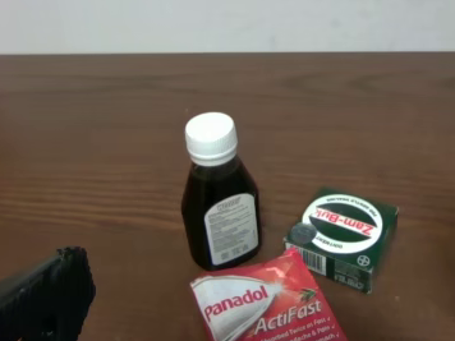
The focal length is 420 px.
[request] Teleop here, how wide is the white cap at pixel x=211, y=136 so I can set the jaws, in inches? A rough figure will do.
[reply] Best guess: 1 in.
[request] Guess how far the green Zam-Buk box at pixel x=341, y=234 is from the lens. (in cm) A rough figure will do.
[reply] Around 28 cm.
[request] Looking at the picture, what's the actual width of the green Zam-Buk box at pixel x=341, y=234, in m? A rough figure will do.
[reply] roughly 0.06 m
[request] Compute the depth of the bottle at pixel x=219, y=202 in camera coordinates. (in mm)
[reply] Its depth is about 257 mm.
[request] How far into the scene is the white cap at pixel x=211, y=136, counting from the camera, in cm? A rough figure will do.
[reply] Roughly 24 cm.
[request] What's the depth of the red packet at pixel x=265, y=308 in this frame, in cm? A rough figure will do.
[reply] About 23 cm from the camera.
